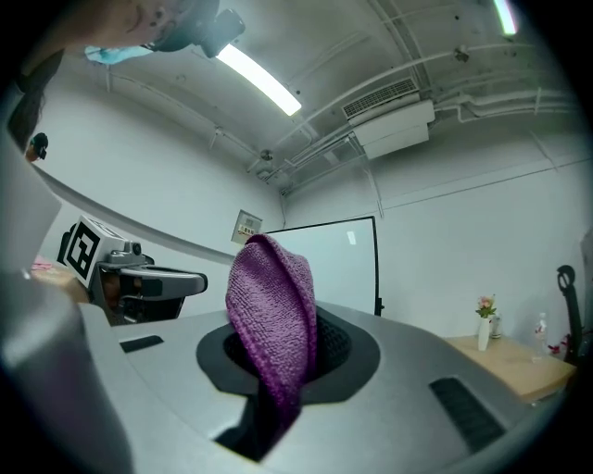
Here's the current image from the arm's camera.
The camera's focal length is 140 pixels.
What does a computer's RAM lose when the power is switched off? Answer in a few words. The data stored in it
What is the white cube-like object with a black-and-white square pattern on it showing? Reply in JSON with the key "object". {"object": "fiducial marker"}
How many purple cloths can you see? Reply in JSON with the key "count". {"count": 1}
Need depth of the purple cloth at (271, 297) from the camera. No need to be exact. 7 centimeters
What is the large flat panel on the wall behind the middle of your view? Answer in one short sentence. It is a whiteboard with a dark frame.
